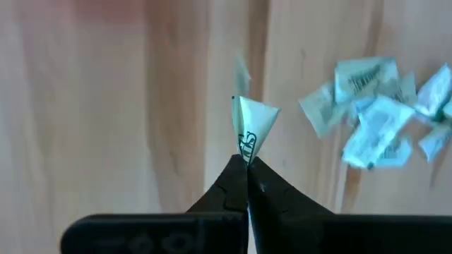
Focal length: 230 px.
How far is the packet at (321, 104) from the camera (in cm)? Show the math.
Physical size ≈ 3.3 cm
Opposite edges: (314, 92), (334, 125)
Apparent size = sqrt((334 - 314)^2 + (125 - 92)^2) = 39 px
Distance = focal length * physical size / apparent size = 230 * 3.3 / 39 = 19.5 cm
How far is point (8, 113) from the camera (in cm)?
14.6
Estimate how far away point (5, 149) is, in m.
0.149
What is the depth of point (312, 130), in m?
0.194
